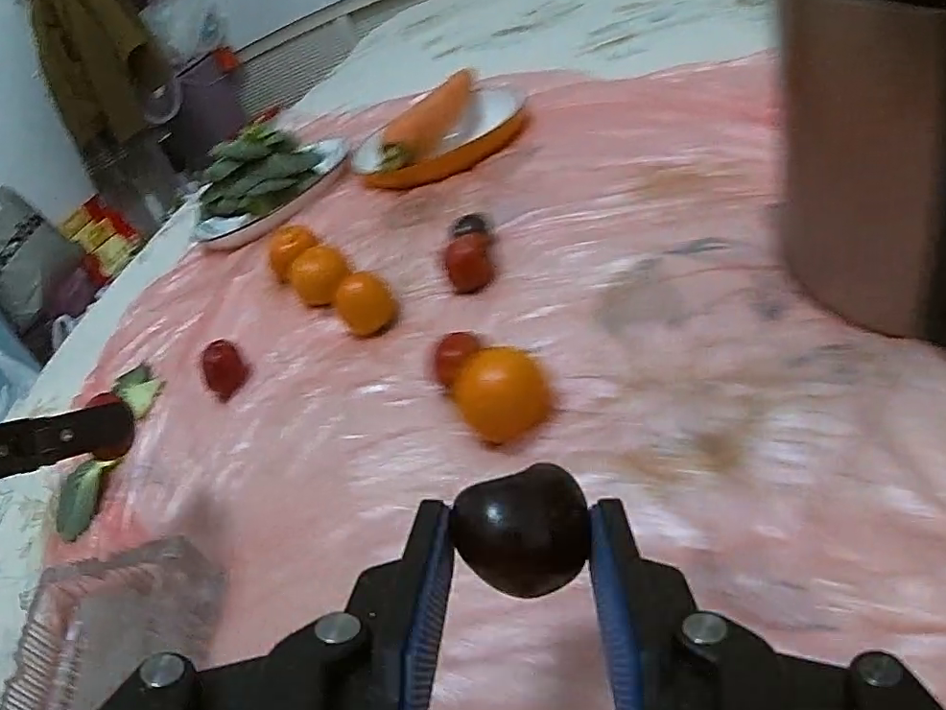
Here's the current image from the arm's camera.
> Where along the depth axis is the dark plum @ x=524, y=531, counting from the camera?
0.112 m
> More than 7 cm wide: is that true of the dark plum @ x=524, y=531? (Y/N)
N
